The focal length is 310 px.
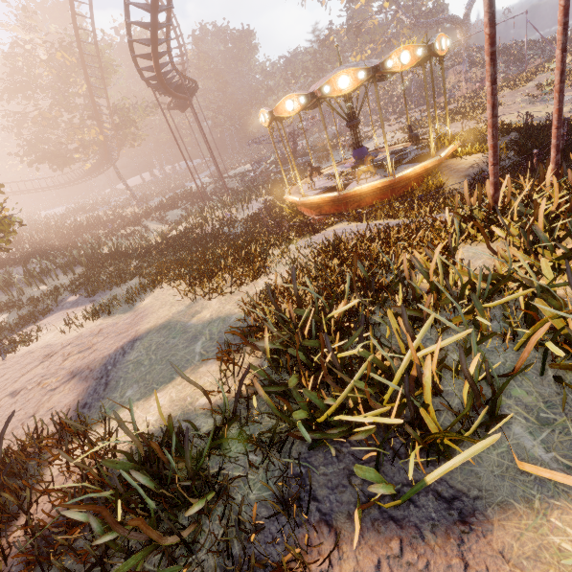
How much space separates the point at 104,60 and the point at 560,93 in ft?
139

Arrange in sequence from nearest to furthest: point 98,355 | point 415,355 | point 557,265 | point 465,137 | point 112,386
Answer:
point 415,355 < point 557,265 < point 112,386 < point 98,355 < point 465,137

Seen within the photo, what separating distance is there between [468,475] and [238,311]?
485cm

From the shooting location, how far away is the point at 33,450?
4.87 meters

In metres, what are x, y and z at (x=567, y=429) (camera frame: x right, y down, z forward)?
(2.47, 1.26, 2.72)

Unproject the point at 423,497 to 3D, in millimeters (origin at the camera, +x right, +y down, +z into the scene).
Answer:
(1175, 1808, 2632)

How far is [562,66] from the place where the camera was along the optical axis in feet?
19.5

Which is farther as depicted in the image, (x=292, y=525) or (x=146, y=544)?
(x=146, y=544)

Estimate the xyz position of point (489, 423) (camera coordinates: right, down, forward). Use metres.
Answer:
(1.81, 1.22, 2.76)

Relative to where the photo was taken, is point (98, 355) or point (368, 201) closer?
point (98, 355)

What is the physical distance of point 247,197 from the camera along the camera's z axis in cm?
2278

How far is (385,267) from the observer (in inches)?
236

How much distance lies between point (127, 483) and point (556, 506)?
13.4 feet

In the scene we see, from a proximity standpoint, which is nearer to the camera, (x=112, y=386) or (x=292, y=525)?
(x=292, y=525)

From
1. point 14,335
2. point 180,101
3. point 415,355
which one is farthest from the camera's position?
point 180,101

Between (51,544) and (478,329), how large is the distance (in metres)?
5.35

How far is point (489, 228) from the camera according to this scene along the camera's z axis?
5932 millimetres

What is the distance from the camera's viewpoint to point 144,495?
3.00 meters

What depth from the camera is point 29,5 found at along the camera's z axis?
6059 cm

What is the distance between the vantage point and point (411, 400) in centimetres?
277

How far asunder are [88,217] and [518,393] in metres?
41.5

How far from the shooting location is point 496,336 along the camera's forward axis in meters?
3.83

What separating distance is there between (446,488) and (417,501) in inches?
11.0
